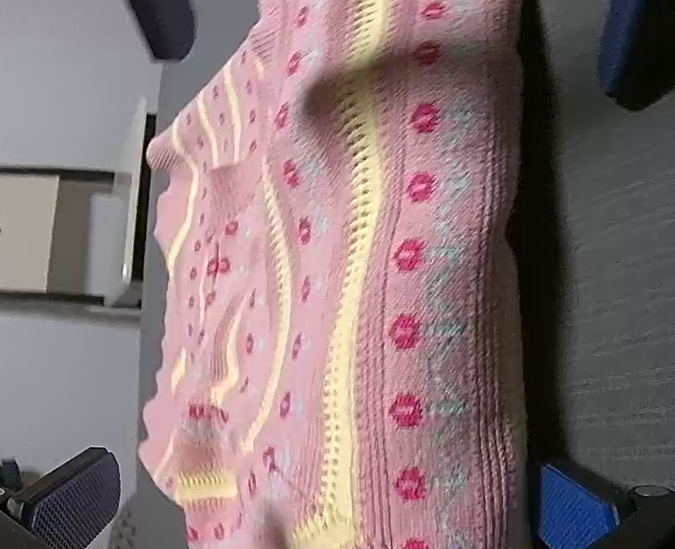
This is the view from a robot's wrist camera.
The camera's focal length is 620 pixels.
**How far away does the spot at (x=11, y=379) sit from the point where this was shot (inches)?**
57.3 in

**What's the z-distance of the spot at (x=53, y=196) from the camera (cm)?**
151.3 cm

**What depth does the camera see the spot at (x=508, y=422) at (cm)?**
14.4 cm

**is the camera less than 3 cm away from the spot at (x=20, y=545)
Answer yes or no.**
No

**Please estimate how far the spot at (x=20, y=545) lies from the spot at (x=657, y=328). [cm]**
13.9 cm

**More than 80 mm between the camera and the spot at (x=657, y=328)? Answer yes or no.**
Yes

